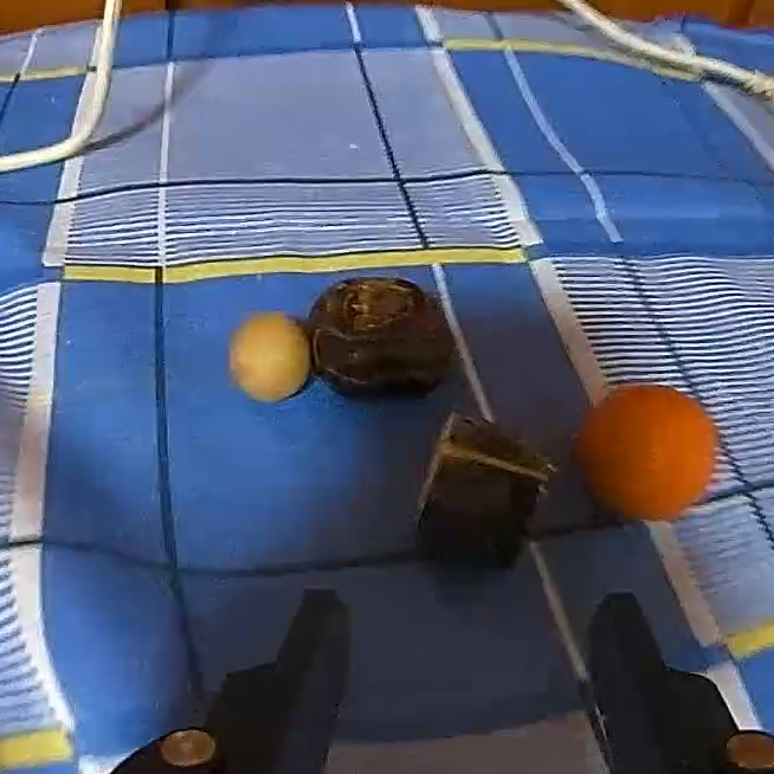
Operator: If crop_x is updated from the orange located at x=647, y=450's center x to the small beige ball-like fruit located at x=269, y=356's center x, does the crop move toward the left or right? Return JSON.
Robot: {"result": "left"}
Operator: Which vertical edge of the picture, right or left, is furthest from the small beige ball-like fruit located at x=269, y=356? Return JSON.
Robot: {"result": "right"}
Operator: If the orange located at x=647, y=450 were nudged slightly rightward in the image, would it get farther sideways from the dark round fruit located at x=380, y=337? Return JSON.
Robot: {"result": "yes"}
